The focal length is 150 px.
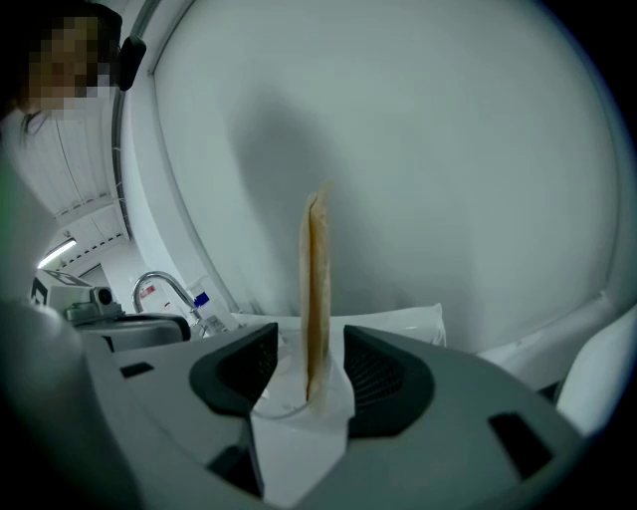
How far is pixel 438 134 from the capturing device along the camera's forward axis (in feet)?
0.519

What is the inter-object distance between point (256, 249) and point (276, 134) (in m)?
0.303

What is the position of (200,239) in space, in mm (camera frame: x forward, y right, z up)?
(580, -525, 63)

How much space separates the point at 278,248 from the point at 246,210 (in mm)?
138

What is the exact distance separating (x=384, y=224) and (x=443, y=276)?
15.8 centimetres

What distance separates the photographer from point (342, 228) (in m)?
0.293

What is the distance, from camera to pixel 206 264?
600 mm

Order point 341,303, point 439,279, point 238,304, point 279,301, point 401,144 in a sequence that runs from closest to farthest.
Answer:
point 401,144 < point 439,279 < point 341,303 < point 279,301 < point 238,304

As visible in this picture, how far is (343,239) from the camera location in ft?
0.988

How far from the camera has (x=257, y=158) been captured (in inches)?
11.91

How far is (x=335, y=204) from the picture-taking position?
0.278m

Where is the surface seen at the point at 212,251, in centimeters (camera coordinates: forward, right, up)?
(56.5, -44.3, 0.8)

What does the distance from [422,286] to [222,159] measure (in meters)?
0.591

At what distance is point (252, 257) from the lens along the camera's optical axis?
45.1cm

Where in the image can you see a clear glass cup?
(283, 393)

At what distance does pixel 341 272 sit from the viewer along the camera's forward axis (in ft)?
1.099

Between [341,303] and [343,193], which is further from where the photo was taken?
[341,303]

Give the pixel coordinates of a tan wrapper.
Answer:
(317,289)
